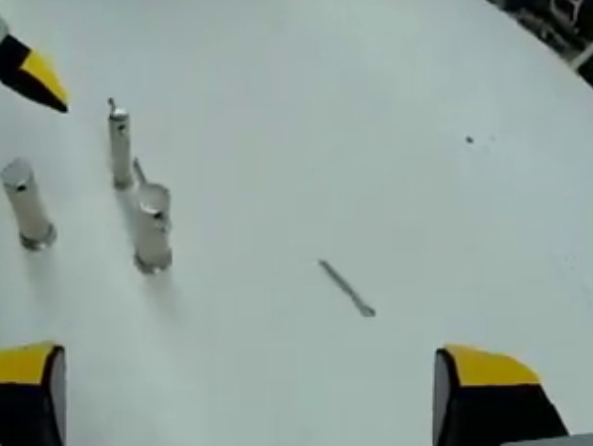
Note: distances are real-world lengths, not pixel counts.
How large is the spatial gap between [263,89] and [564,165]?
41.0 centimetres

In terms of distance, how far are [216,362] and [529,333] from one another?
0.826ft

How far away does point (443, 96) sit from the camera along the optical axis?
0.474 metres

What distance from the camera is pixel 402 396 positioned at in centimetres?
24.7

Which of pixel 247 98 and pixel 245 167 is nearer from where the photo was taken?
pixel 245 167

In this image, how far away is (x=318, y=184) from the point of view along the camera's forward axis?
33.2cm

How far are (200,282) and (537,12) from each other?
4.489 metres

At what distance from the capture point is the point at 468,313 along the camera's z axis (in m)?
0.297

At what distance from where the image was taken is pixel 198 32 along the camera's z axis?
1.389 feet

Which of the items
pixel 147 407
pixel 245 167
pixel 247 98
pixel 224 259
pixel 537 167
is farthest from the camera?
pixel 537 167

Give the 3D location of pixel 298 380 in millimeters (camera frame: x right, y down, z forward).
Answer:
(4, 94, 237)

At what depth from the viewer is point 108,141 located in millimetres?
299

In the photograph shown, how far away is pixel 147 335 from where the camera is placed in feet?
0.740

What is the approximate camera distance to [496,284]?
0.321 meters

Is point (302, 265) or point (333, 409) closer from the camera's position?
point (333, 409)

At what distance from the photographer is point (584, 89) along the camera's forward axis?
70.2 centimetres

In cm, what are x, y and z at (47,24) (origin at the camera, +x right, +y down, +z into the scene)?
(-28.0, -22.4, 37.2)

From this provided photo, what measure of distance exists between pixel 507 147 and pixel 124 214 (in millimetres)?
424

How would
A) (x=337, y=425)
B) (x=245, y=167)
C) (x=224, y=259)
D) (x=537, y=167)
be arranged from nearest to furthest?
(x=337, y=425)
(x=224, y=259)
(x=245, y=167)
(x=537, y=167)

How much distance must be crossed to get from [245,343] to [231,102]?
8.68 inches

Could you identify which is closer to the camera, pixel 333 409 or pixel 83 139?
pixel 333 409

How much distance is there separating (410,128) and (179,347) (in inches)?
12.24

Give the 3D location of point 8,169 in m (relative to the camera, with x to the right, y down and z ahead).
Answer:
(-0.156, -0.026, 0.186)
